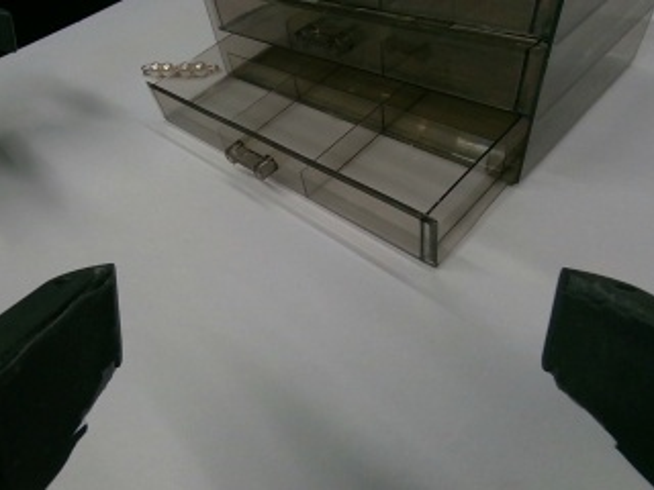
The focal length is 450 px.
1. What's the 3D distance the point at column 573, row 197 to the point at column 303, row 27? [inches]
Close to 6.6 in.
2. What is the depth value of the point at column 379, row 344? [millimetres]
Looks like 178 mm.
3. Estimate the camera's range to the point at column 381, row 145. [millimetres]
Approximately 254 mm.
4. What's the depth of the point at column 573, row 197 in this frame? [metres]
0.212 m from the camera.
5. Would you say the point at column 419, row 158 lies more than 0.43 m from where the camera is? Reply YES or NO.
NO
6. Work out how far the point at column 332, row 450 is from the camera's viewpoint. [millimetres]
Approximately 155 mm.
